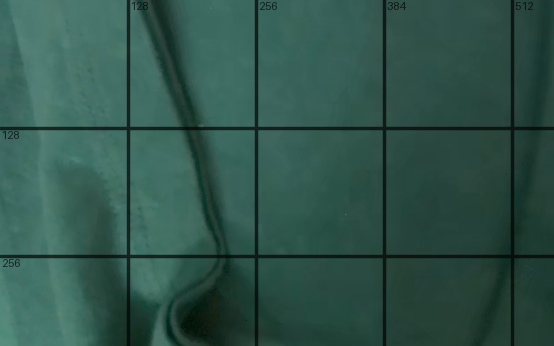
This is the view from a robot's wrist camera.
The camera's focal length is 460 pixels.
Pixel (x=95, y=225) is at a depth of 115 millimetres.
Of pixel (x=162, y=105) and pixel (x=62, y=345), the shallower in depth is pixel (x=162, y=105).
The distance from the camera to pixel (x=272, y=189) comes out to 102 millimetres.
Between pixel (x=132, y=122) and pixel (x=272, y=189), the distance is 36 millimetres.
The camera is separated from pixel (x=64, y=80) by 108 millimetres.
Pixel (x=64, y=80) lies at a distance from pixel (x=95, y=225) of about 36 millimetres.
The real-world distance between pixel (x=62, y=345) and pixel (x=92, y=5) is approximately 94 millimetres.
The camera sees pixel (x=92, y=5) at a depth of 100 millimetres.
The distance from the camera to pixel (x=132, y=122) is 105 millimetres.
